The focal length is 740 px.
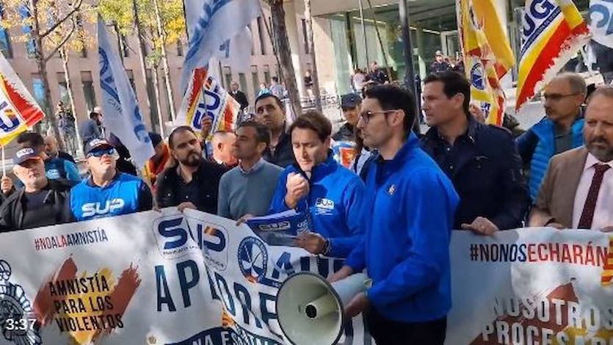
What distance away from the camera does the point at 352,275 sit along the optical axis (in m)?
3.57

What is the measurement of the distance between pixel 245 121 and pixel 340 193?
1.78 meters

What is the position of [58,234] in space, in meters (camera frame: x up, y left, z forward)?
(-0.44, 1.74, 5.20)

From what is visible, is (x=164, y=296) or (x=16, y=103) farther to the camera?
(x=16, y=103)

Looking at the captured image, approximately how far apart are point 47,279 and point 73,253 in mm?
301

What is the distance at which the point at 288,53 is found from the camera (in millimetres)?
10539

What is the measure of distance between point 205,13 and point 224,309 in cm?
275

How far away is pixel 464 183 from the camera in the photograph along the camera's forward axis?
3848 mm

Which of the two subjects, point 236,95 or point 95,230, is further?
point 236,95

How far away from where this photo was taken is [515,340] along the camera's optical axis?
3609 mm

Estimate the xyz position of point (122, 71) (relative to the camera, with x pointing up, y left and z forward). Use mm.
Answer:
(868, 1584, 6352)

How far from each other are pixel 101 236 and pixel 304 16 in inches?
874

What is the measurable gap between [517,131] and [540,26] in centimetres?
115

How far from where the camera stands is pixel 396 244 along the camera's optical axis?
3.18 m

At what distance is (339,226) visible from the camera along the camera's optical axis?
400 centimetres

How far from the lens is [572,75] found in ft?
15.5

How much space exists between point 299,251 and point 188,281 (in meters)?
1.01

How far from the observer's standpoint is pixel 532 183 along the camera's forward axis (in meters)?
4.71

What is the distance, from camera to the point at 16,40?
3300cm

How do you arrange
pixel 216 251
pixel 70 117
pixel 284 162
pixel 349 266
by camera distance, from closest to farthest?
pixel 349 266 → pixel 216 251 → pixel 284 162 → pixel 70 117

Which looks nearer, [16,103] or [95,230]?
[95,230]

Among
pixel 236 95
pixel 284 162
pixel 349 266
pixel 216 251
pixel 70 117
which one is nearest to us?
pixel 349 266

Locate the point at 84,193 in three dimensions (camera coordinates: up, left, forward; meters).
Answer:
(-0.15, 1.61, 5.37)
